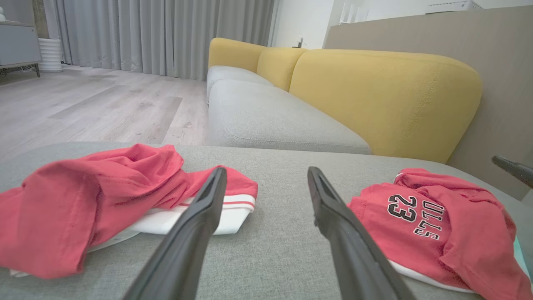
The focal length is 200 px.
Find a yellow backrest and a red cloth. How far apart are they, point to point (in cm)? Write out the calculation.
Yellow backrest: at (402, 97), depth: about 70.5 cm
Red cloth: at (84, 197), depth: about 16.4 cm
Offset in the image plane: about 67.7 cm
Depth offset = 70.5 - 16.4 = 54.1 cm
Distance = sqrt(offset in the image plane^2 + depth offset^2) = sqrt(67.7^2 + 54.1^2) = 86.7 cm
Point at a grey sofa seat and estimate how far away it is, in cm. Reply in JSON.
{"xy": [261, 118], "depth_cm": 70.7}
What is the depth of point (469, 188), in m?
0.270
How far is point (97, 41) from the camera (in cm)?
277.6
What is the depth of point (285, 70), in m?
1.703
